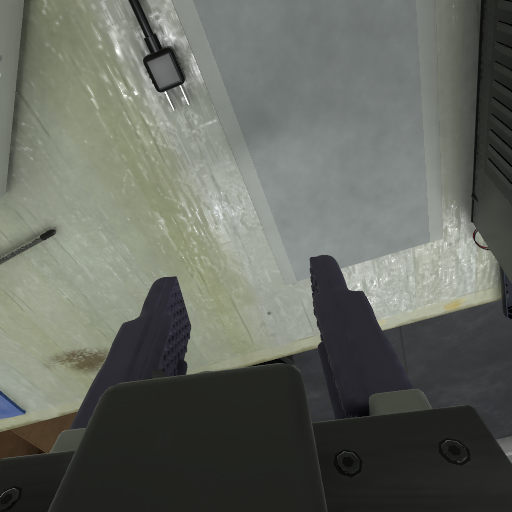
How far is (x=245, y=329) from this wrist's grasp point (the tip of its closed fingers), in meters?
0.306

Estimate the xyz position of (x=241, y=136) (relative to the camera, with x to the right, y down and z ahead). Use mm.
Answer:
(-12, -102, 306)

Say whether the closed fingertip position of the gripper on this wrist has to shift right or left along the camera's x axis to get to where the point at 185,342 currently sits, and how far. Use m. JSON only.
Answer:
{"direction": "left", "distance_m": 0.026}

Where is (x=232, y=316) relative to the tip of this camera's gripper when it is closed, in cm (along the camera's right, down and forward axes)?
(-2.5, 5.7, 28.1)

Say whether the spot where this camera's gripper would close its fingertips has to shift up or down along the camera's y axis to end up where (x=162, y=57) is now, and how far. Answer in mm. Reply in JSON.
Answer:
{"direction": "up", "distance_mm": 158}

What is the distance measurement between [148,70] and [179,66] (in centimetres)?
2.3

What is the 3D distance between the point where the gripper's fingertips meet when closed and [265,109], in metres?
0.194

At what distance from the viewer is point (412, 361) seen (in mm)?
1766

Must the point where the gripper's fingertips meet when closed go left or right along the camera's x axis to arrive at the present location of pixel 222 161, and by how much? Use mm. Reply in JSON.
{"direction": "left", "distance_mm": 26}

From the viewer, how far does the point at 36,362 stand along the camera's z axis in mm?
468

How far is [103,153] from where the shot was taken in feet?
1.016

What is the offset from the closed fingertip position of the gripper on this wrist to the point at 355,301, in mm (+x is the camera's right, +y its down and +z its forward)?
(36, -2, -41)

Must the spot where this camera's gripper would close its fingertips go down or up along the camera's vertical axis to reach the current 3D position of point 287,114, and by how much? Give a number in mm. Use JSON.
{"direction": "up", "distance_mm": 134}

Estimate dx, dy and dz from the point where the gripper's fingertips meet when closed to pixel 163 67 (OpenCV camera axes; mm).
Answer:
(-63, -153, 103)

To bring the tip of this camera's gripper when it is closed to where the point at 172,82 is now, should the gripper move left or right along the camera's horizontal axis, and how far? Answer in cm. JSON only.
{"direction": "left", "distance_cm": 5.8}

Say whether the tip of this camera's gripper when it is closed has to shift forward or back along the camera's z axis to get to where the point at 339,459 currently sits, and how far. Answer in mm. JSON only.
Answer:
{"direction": "back", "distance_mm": 96}

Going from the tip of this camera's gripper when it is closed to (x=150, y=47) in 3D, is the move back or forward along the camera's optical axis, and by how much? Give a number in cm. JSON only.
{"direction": "forward", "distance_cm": 9.7}

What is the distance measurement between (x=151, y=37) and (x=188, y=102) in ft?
0.159

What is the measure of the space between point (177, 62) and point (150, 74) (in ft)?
0.071

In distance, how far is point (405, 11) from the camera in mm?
260
